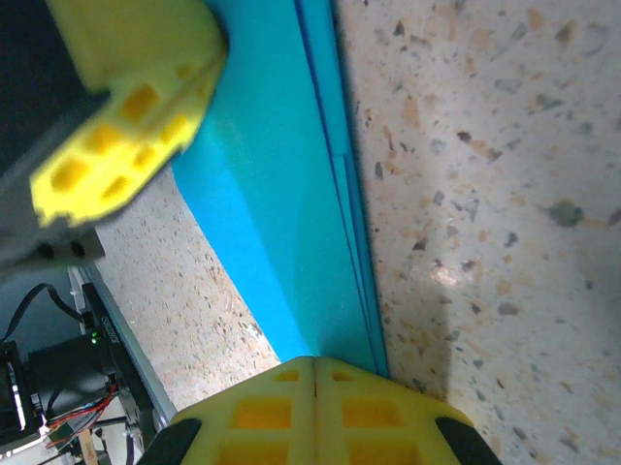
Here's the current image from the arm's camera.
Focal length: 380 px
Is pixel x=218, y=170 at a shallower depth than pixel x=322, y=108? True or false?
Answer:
False
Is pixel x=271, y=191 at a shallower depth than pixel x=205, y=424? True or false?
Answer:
False
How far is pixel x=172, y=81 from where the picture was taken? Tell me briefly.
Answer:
About 8 centimeters from the camera.
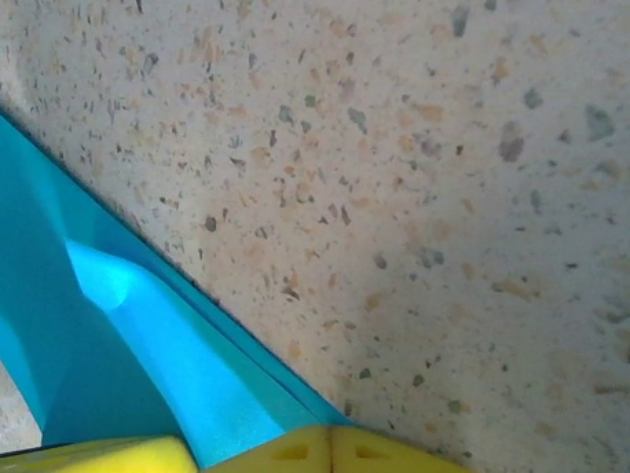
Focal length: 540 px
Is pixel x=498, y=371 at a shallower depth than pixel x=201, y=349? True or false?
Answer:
True
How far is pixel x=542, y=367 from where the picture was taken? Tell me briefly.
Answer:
About 7 centimeters from the camera.
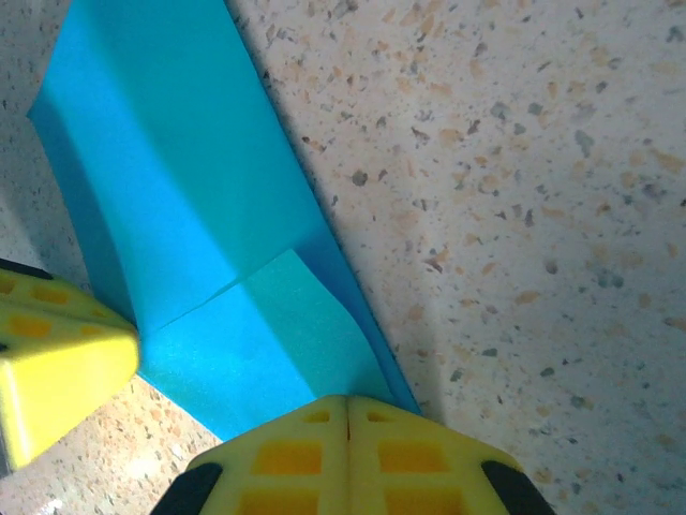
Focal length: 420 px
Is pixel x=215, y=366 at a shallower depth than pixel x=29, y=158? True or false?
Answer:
True
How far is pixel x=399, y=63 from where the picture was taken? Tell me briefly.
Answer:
About 8 centimeters from the camera.
